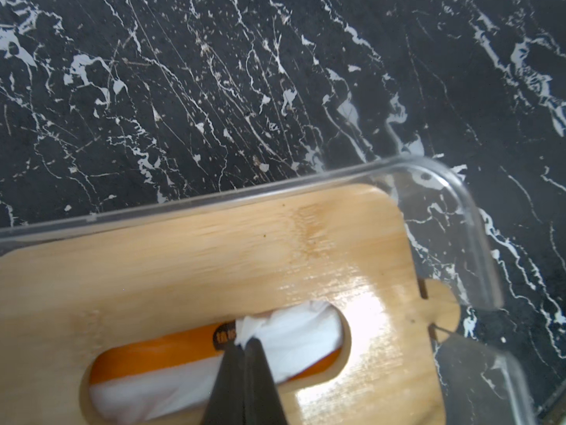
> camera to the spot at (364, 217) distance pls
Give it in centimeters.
11.5 centimeters
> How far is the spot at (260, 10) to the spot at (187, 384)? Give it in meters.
0.233 meters
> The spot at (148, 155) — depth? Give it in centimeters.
16.7 centimeters
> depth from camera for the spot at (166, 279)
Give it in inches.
3.7 inches
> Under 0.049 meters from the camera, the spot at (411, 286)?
no
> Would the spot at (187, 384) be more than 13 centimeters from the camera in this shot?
no
